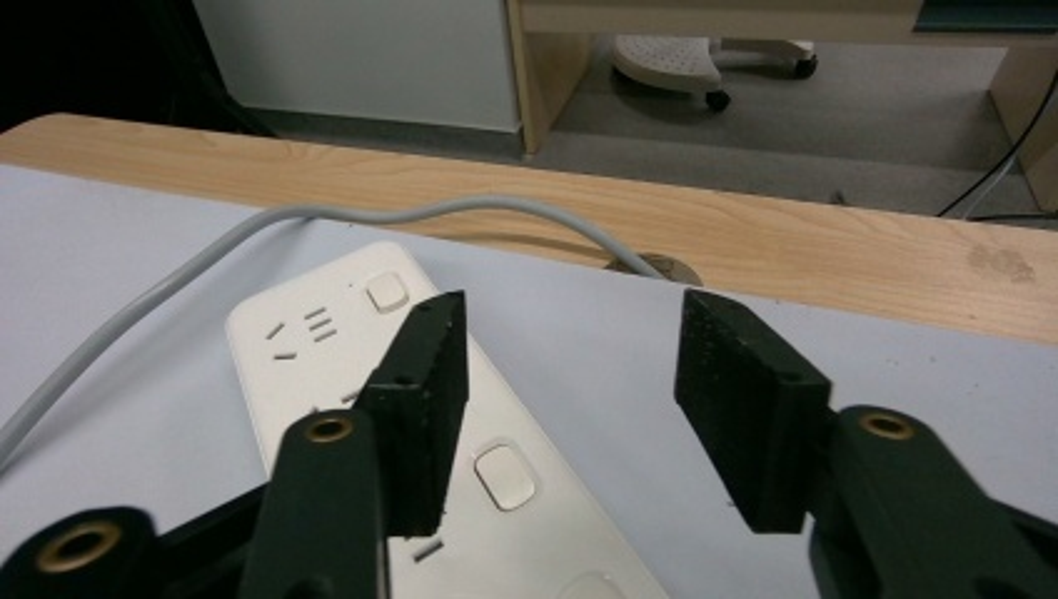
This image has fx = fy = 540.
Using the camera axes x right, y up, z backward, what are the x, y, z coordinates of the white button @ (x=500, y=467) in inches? [-0.3, -1.7, -5.6]
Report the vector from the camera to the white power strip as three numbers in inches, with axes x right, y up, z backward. [0.0, -2.3, -5.0]
